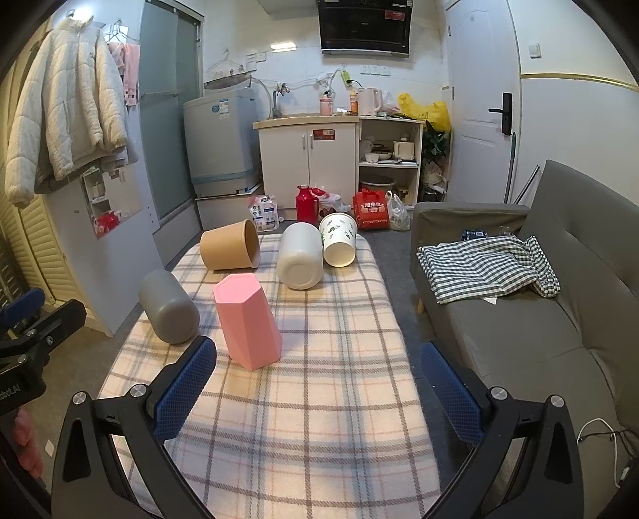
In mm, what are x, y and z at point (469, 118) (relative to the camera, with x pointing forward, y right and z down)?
(1289, 1080, -1079)

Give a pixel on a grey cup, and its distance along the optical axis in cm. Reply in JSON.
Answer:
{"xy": [169, 306], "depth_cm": 26.0}

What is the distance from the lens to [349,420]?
206mm

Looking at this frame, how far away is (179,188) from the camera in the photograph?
157.8cm

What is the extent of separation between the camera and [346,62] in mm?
1522

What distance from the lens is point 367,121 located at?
1680 mm

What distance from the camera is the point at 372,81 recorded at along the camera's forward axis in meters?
1.600

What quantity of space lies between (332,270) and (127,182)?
130.4 cm

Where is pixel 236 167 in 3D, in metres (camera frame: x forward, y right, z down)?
(1.618, -0.604, -0.735)

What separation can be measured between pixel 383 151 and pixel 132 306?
6.850ft

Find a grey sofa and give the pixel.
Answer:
(551, 304)

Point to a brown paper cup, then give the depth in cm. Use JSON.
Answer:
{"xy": [231, 246], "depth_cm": 38.8}

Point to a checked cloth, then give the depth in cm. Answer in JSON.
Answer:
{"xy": [485, 266], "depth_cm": 69.2}

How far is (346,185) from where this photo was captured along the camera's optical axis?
1.745m

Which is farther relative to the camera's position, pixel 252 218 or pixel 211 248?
pixel 252 218

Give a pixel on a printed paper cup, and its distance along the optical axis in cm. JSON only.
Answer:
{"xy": [340, 240], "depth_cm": 40.2}

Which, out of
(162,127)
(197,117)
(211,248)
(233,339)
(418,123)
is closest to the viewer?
(233,339)

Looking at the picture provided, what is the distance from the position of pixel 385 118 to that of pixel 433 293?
53.98 inches

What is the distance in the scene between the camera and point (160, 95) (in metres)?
1.108

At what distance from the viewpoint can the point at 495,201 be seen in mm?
1161

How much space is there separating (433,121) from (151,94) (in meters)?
2.013

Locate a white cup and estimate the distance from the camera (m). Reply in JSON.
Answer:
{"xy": [300, 262], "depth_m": 0.351}
